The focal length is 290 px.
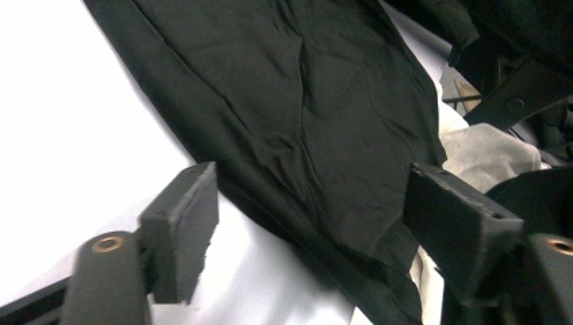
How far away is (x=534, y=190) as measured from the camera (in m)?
0.266

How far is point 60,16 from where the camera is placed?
0.348 feet

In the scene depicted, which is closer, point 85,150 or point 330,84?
point 85,150

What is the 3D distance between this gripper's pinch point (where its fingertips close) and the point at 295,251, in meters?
0.028

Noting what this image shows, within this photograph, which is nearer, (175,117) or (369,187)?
(175,117)

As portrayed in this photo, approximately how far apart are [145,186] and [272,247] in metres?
0.050

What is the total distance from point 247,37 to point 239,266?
104mm

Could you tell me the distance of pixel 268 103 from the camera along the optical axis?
4.96 inches

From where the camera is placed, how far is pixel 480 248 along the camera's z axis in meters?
0.067

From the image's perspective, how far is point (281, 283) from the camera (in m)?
0.106

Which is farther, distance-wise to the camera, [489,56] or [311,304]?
[489,56]

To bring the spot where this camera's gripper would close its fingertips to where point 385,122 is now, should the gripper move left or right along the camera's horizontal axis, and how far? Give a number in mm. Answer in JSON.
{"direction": "right", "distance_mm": 46}

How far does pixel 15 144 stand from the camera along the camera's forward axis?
8.5cm

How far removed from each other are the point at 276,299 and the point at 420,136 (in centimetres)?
12.7

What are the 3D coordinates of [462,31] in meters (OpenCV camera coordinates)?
(0.167, -0.124, 0.276)

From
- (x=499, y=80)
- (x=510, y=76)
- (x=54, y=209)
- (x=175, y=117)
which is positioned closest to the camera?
(x=54, y=209)

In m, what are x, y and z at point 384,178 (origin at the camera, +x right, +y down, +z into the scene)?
(0.049, 0.008, 0.145)

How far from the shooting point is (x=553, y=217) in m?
0.247

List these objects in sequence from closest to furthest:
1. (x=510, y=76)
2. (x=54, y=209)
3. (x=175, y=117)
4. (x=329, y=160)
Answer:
(x=54, y=209)
(x=175, y=117)
(x=329, y=160)
(x=510, y=76)

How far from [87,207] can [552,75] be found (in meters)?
0.580

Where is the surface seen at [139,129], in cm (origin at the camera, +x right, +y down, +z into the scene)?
(-5.2, -1.2, 10.4)

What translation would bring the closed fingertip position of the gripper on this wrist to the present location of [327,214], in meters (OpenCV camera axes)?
(0.007, 0.013, 0.005)

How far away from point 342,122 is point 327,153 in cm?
2.3

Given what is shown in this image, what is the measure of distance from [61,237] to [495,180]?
34.9 cm

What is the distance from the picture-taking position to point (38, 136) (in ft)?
0.291

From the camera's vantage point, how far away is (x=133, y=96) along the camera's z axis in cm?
10.7

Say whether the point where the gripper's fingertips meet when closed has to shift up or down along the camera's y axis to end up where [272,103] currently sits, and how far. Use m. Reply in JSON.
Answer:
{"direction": "up", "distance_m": 0.033}
